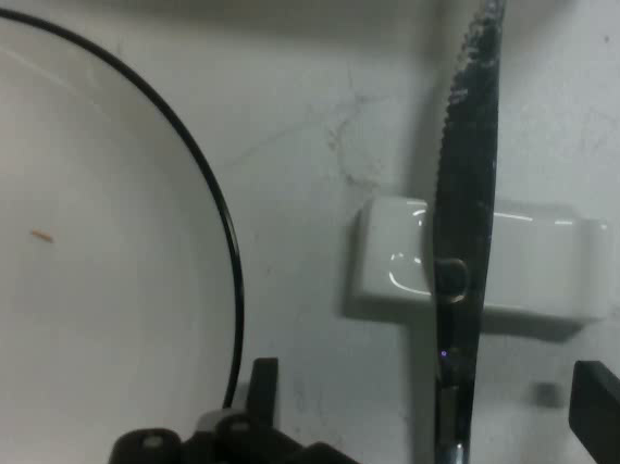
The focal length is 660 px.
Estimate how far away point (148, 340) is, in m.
0.195
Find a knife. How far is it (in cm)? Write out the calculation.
Location: (465, 201)
Endpoints: (433, 237), (489, 242)
Span in pixels = √((489 − 433)² + (242 − 237)²) = 56 px
True span ≈ 1.6 cm
Depth = focal length × true span / span in pixels = 660 × 1.6 / 56 = 18.9 cm
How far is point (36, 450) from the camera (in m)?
0.191
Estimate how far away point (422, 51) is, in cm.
21.0
